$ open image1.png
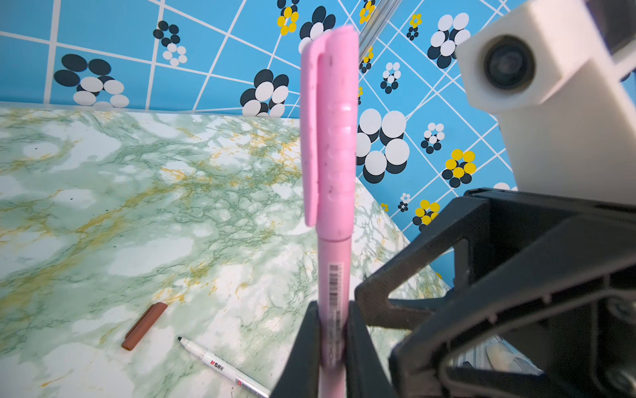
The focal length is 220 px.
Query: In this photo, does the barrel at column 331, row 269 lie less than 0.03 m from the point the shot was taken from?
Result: No
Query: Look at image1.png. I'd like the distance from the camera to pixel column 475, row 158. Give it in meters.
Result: 0.596
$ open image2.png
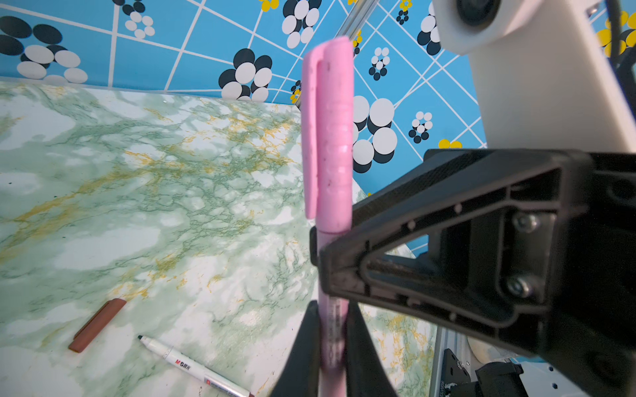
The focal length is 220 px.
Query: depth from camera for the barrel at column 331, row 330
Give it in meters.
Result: 0.079
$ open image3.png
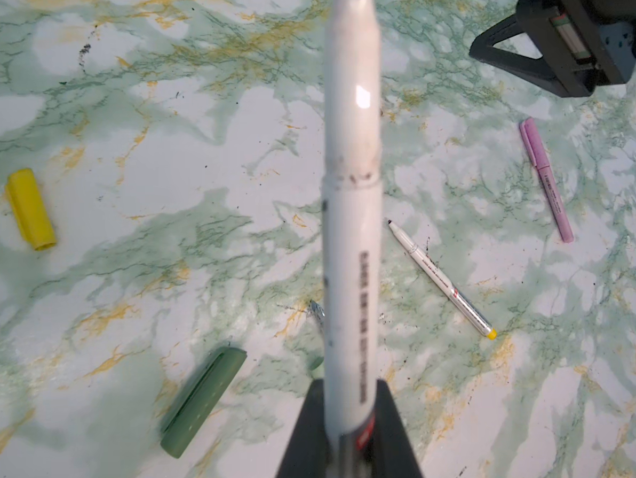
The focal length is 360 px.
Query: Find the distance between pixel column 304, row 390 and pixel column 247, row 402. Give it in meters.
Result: 0.037
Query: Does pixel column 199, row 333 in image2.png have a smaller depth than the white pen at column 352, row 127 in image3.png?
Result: No
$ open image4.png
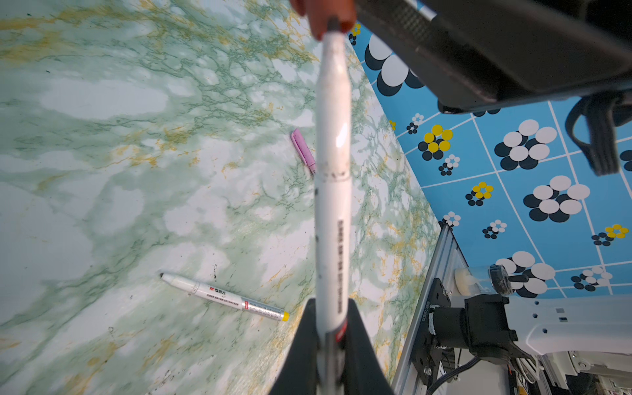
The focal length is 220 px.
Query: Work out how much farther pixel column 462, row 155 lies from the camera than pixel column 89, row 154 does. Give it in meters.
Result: 0.425
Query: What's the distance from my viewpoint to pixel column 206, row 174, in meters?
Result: 0.236
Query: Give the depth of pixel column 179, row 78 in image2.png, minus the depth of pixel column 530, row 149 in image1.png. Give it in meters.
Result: 0.353
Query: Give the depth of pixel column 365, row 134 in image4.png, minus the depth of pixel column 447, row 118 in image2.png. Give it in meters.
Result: -0.092
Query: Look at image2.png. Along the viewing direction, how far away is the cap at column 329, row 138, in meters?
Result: 0.067
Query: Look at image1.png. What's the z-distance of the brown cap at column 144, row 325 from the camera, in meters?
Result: 0.225
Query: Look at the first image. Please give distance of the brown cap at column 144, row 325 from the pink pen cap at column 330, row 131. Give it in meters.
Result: 0.291
